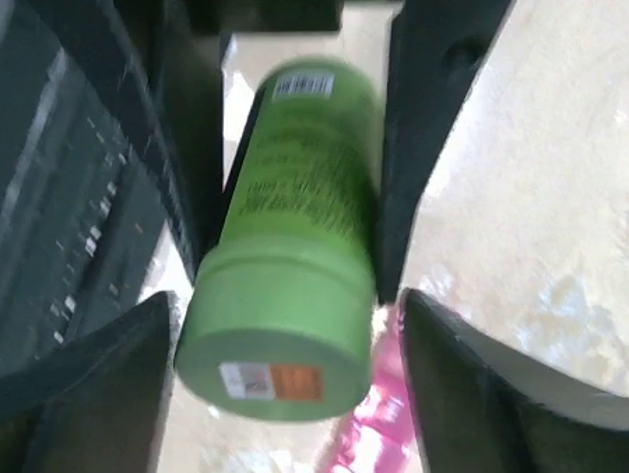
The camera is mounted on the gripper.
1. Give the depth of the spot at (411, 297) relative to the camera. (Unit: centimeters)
It's 14.3 centimeters away.
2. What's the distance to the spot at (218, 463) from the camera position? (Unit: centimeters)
The spot at (218, 463) sits about 35.6 centimeters away.
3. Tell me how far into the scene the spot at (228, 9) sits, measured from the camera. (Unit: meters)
Depth: 0.148 meters.
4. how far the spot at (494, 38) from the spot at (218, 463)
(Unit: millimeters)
328 millimeters or so.
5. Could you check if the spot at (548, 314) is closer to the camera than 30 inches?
yes
